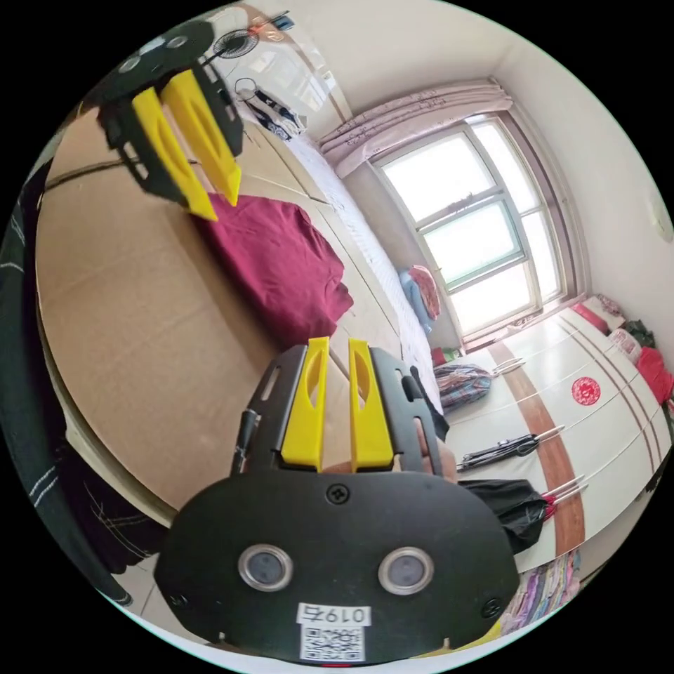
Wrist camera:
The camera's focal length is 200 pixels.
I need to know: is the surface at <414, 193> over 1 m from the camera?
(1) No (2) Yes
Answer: 2
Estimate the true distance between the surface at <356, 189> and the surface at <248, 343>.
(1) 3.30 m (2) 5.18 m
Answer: 1
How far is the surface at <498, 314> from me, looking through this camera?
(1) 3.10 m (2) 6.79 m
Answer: 1
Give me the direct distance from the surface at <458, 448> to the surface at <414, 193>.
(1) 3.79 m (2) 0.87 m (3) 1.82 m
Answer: 1
